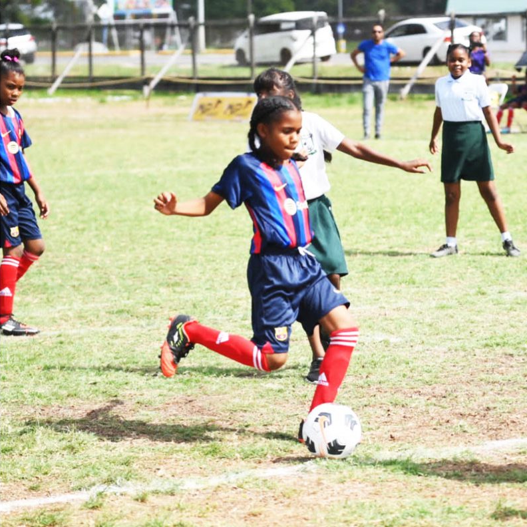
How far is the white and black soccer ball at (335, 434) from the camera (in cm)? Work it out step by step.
Opposite edges: (302, 431), (361, 431)
Real span ~ 28.1 cm
Apparent span = 361 - 302 = 59 px
Focal length ~ 1080 px
Distance from the camera = focal length * real span / apparent span = 1080 * 28.1 / 59 = 514.4 cm
